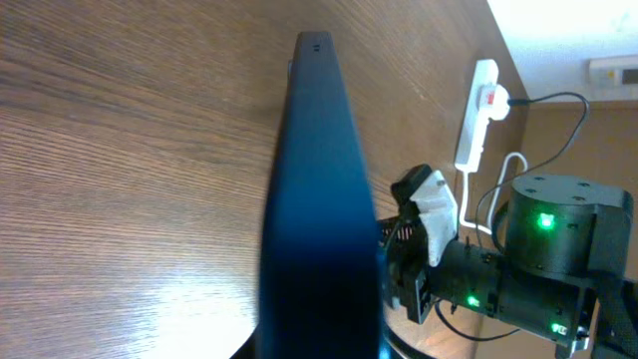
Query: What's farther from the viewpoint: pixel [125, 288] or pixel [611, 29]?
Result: Pixel [611, 29]
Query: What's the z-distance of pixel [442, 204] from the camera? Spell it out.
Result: Eleven inches
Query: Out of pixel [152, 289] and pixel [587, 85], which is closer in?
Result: Pixel [152, 289]
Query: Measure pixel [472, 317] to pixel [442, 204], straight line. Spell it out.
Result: Twenty-eight inches
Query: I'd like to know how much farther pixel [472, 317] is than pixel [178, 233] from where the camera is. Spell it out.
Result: Twenty-four inches
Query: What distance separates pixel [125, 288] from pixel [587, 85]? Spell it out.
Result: Forty inches
